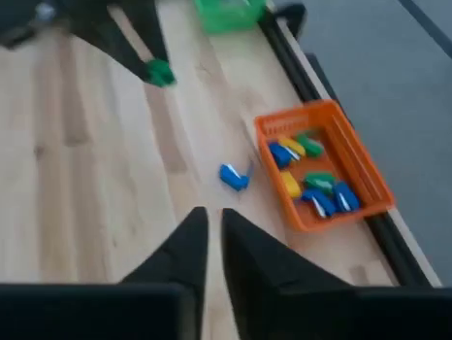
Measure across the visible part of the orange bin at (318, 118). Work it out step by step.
True size ≈ 15.3 cm
Edge pixels: (298, 108), (346, 222)
Apparent size = √((346 - 298)² + (222 - 108)²) = 124 px
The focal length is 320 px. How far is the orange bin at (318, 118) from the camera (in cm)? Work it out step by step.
Distance = focal length · true size / apparent size = 320 · 15.3 / 124 = 39.5 cm
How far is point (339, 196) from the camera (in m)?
0.388
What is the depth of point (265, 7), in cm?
53.0
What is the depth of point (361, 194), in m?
0.384
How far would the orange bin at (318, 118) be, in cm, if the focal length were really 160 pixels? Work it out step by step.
Distance = focal length · true size / apparent size = 160 · 15.3 / 124 = 19.7 cm
